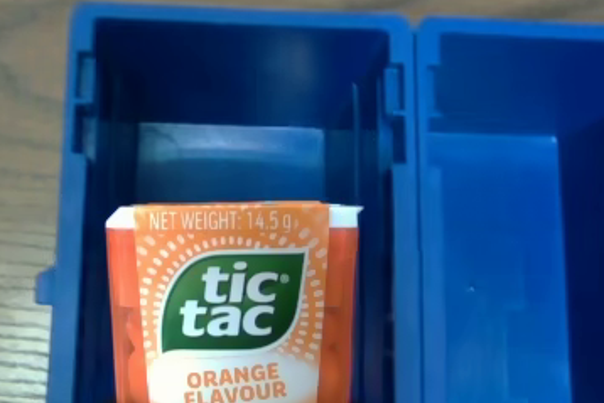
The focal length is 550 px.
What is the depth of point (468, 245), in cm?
22.9
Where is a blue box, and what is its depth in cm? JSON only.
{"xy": [547, 152], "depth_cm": 23.4}
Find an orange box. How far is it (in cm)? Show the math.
Pixel: (231, 272)
Edges: (115, 368), (350, 368)
Size in the image = 350 − 115 = 235 px
Actual size ≈ 3.2 cm
Distance = focal length × actual size ÷ size in the image = 550 × 3.2 ÷ 235 = 7.5 cm
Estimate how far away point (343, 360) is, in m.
0.075
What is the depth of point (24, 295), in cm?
22.7
